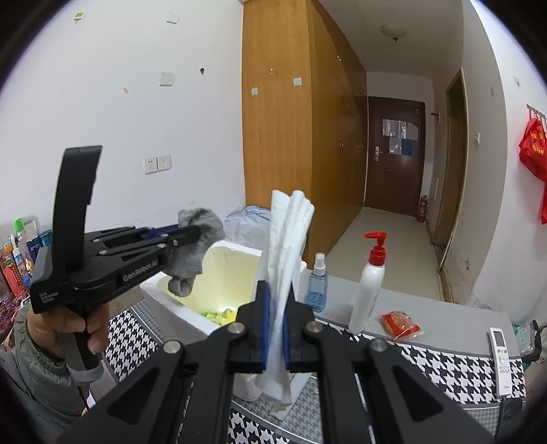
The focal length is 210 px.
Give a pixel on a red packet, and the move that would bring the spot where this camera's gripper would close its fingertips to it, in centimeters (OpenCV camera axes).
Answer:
(398, 323), offset (24.3, 14.1, 19.9)

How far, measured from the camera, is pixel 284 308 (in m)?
0.10

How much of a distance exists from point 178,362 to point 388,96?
158.88 inches

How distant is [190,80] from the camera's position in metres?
1.00

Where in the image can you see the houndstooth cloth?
(444, 362)

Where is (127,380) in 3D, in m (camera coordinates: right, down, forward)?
(-0.049, 0.050, 0.043)

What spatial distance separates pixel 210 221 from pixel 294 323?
0.531ft

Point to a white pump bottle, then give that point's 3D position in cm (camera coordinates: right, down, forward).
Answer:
(369, 290), at (15.5, 9.5, 30.5)

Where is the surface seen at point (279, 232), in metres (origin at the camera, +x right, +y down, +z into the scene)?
(0.003, 0.000, 0.127)

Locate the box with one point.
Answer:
(239, 249)

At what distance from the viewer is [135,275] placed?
0.404 feet

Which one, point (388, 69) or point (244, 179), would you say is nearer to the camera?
point (244, 179)

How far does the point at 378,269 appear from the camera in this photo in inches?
11.92

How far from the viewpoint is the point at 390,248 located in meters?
2.16

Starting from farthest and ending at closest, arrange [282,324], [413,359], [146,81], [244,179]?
[244,179], [146,81], [413,359], [282,324]

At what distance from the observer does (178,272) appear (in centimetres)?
20.3

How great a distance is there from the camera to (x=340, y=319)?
38.9cm

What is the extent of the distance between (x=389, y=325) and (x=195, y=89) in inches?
59.39

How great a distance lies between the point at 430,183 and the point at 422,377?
12.613 feet

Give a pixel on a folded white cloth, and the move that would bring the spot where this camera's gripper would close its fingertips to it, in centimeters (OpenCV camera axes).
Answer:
(287, 239), offset (0.7, -3.2, -1.3)

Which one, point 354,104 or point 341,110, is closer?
point 341,110

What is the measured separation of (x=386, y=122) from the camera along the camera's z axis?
9.322ft

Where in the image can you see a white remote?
(501, 355)
